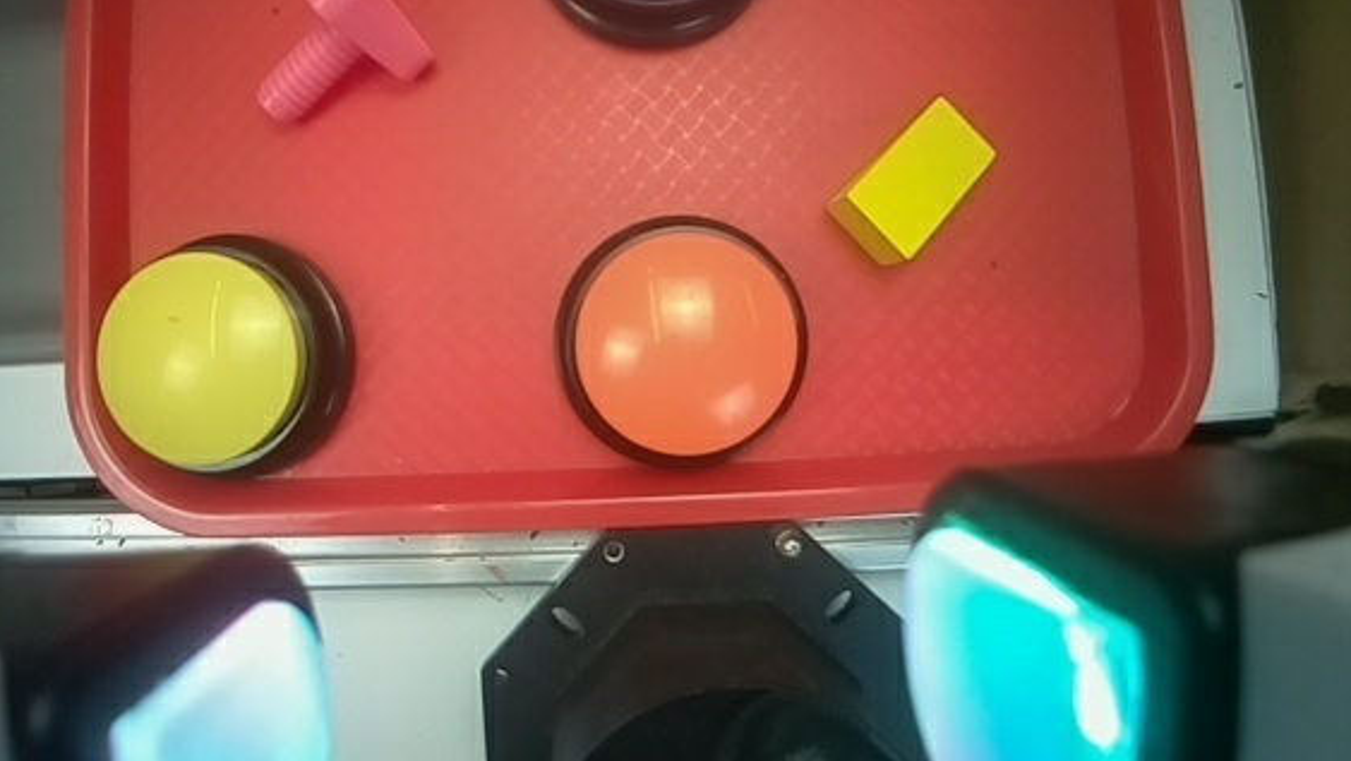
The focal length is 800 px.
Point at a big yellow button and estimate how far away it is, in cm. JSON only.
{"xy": [200, 361], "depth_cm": 24.7}
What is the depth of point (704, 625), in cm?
24.5
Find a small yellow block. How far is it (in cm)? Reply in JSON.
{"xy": [915, 178], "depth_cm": 26.9}
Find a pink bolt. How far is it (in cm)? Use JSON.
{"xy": [337, 37], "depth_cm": 26.8}
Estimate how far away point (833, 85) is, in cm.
29.2
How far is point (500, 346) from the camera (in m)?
0.28
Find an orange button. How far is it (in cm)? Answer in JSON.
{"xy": [682, 339], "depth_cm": 25.1}
